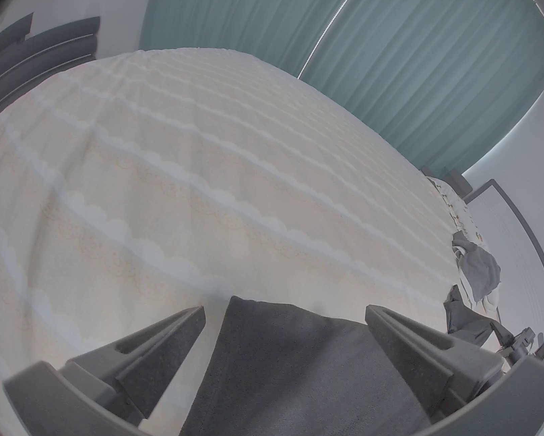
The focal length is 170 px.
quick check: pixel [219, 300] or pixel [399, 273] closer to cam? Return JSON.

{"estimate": "pixel [219, 300]"}

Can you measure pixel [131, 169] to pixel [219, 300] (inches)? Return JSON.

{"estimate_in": 5.6}

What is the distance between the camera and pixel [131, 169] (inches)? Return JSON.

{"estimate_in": 5.4}

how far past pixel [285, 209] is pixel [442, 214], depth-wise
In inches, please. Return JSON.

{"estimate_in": 16.6}

